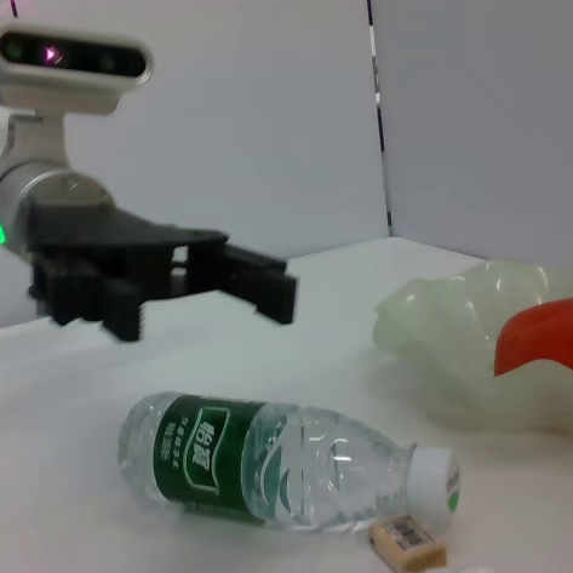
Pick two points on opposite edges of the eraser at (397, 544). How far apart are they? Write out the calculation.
Physical span ~ 3.4 cm
Edge pixels: (371, 544), (443, 544)
Apparent span = 443 - 371 = 72 px
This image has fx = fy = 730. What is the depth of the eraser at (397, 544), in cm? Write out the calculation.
Distance from the camera = focal length * physical span / apparent span = 730 * 3.4 / 72 = 34.5 cm
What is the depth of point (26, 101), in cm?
34.1
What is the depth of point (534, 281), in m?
0.566
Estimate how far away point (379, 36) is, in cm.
87.8
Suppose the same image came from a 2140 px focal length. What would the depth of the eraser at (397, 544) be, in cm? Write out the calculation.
Distance from the camera = focal length * physical span / apparent span = 2140 * 3.4 / 72 = 101.1 cm
